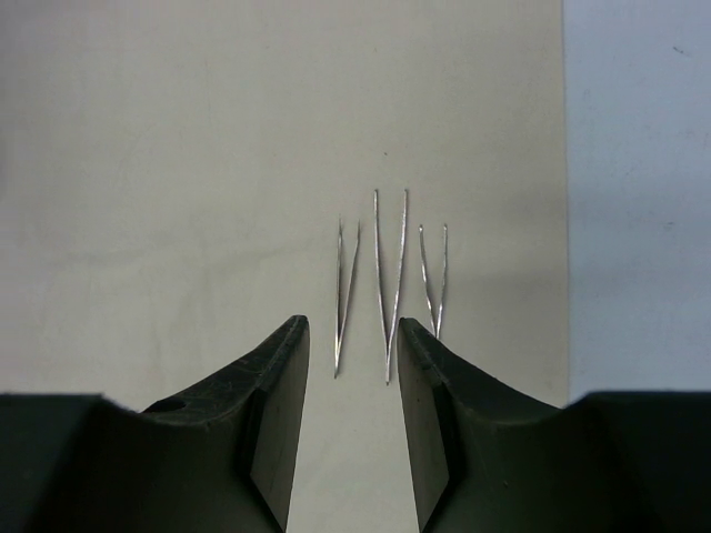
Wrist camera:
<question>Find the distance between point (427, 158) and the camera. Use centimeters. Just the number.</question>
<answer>29.2</answer>
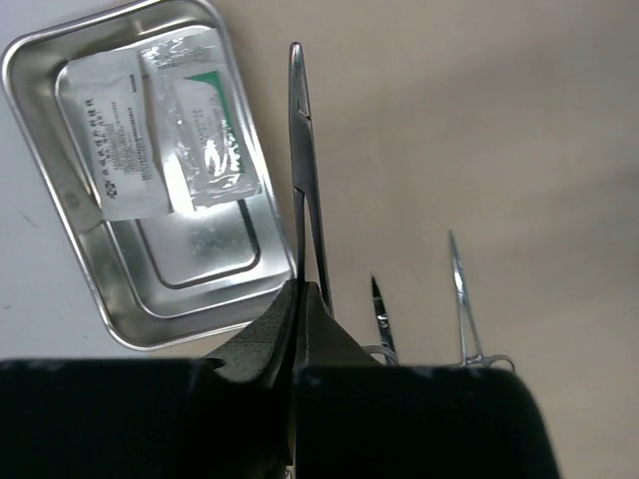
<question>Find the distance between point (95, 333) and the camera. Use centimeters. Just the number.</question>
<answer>35.4</answer>
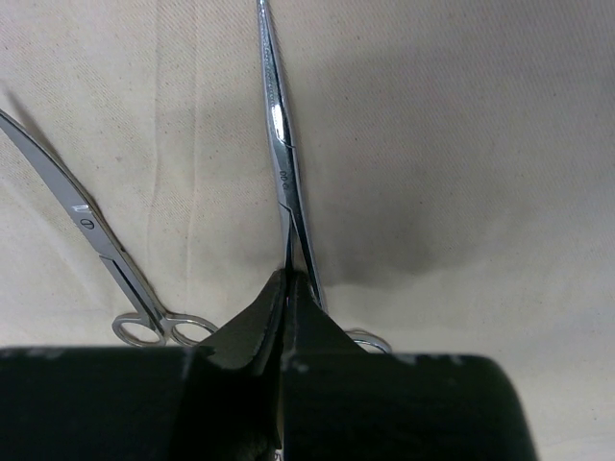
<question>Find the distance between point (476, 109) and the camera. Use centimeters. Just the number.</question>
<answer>9.2</answer>
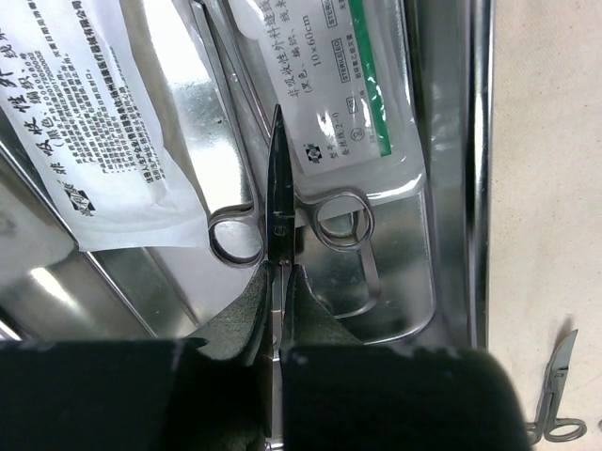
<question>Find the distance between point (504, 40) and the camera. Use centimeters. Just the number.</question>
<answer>10.6</answer>
